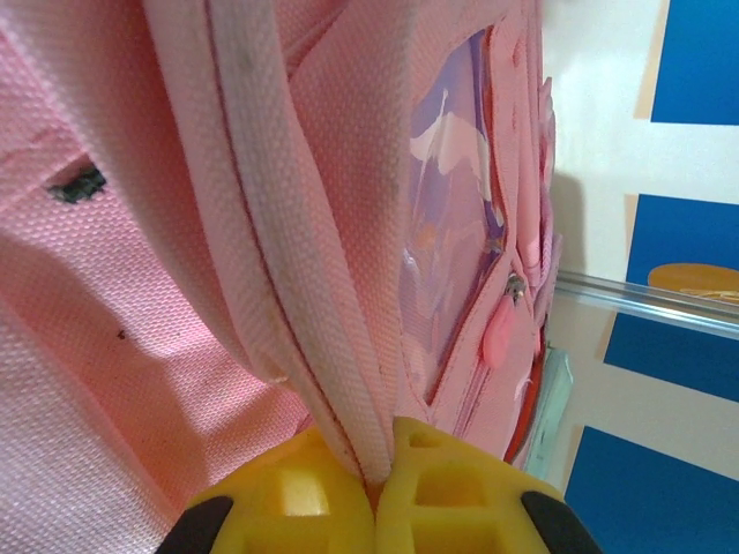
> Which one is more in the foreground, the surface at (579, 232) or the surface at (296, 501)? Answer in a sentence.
It looks like the surface at (296, 501) is nearer.
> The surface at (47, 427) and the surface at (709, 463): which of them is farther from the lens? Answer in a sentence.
The surface at (709, 463) is further.
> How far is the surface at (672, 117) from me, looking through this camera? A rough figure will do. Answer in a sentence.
The depth is 46 cm.
